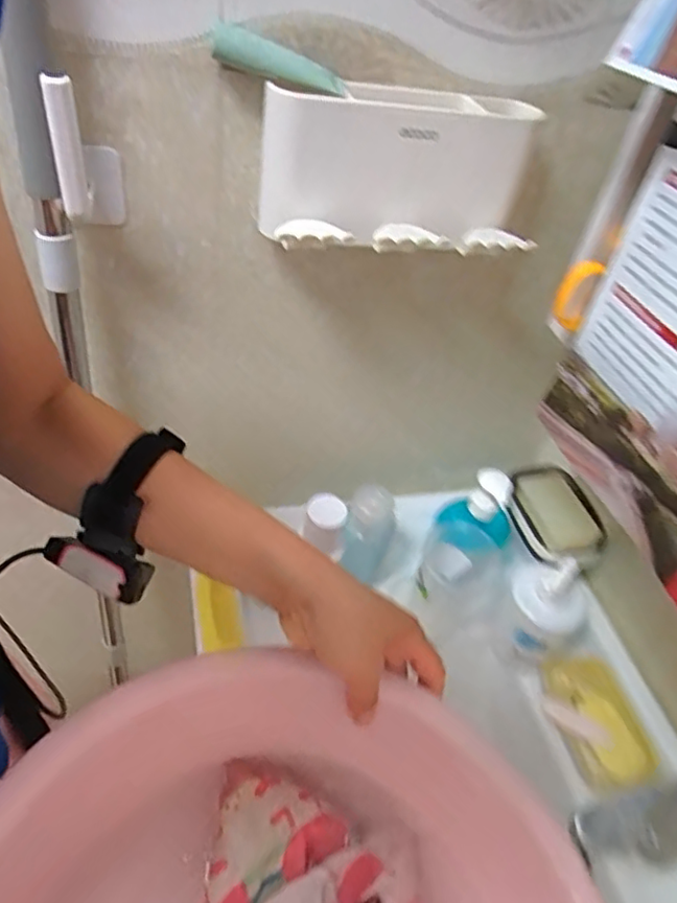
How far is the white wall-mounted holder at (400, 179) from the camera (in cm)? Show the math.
Opposite edges: (260, 160), (525, 172)
Real span ≈ 20.9 cm
Span in the image = √((525 − 260)² + (172 − 160)²) = 265 px
Focal length ≈ 620 px
Distance = focal length × real span ÷ span in the image = 620 × 20.9 ÷ 265 = 48.9 cm
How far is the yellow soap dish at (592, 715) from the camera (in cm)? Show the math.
Opposite edges: (560, 657), (632, 787)
Real span ≈ 15.5 cm
Span in the image = √((632 − 560)² + (787 − 657)²) = 149 px
Distance = focal length × real span ÷ span in the image = 620 × 15.5 ÷ 149 = 64.5 cm
